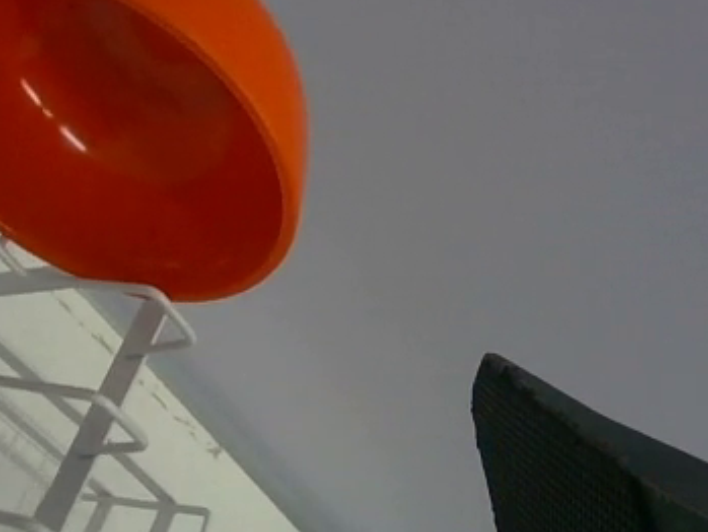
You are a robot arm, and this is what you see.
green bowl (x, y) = no green bowl in view
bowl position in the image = x=92, y=94
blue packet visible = false
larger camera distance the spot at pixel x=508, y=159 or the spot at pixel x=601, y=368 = the spot at pixel x=601, y=368
